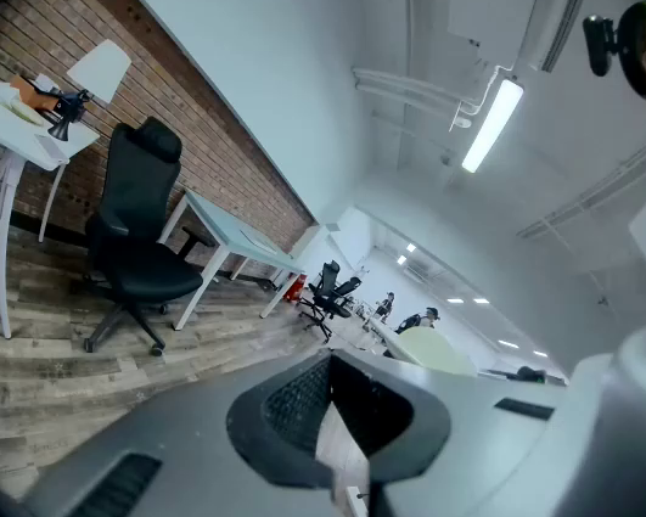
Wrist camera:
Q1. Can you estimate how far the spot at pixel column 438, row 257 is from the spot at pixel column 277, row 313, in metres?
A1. 2.69 m.

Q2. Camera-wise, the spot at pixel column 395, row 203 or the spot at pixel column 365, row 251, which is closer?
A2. The spot at pixel column 395, row 203.

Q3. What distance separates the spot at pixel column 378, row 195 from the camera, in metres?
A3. 3.20 m.

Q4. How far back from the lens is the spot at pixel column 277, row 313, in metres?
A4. 2.57 m.

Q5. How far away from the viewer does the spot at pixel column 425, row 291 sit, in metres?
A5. 5.71 m.

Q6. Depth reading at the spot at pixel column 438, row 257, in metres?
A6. 2.72 m.

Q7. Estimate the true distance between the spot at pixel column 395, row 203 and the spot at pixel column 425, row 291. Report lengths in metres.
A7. 4.01 m.

